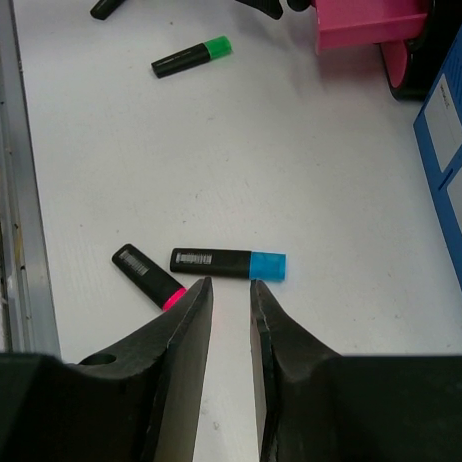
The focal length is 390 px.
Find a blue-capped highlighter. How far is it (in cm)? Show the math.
Location: (237, 264)
Opposite edges: (171, 258), (285, 268)
Apparent size = √((285 − 171)² + (268 − 258)²) = 114 px
Actual size ≈ 10.4 cm
Distance from the camera = focal length × actual size ÷ apparent size = 390 × 10.4 ÷ 114 = 35.6 cm
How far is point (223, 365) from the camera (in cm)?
32.4
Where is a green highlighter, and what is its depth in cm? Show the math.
Location: (214, 49)
Opposite edges: (154, 71), (230, 43)
Apparent size = √((230 − 154)² + (71 − 43)²) = 81 px
Actual size ≈ 10.7 cm
Distance from the camera = focal length × actual size ÷ apparent size = 390 × 10.7 ÷ 81 = 51.5 cm
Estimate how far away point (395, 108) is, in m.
0.471
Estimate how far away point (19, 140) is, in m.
0.457
